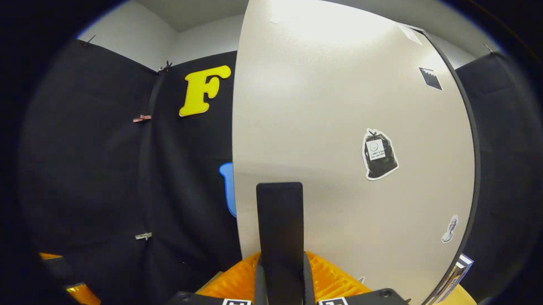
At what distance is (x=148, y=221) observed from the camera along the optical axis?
24.92 inches

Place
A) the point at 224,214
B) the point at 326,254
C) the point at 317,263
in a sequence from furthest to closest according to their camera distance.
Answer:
the point at 224,214, the point at 326,254, the point at 317,263

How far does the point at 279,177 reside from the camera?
15.9 cm

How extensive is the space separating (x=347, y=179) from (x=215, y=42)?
45.11 inches

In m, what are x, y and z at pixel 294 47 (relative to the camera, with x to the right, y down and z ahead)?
(0.024, -0.140, 0.175)

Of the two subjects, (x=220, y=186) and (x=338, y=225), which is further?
(x=220, y=186)

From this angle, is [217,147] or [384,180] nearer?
[384,180]

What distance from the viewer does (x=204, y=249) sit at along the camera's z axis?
26.60 inches

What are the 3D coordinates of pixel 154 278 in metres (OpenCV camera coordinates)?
(-0.653, 0.725, 0.566)

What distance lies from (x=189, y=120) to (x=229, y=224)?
56.2 centimetres

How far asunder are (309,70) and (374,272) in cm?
27.6

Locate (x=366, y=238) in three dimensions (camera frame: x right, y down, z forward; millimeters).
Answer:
(100, 101, 150)

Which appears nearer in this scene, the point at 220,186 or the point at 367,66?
the point at 367,66

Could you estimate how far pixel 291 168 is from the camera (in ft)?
0.525

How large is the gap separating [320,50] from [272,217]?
0.669 feet

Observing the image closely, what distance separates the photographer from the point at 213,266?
67.3 centimetres

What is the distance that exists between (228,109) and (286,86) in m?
0.645

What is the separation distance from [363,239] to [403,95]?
19.2 centimetres

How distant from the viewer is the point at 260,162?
162mm

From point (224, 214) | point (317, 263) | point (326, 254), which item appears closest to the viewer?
point (317, 263)

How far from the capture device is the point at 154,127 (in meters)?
0.742

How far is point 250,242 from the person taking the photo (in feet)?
0.475

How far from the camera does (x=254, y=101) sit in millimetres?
171
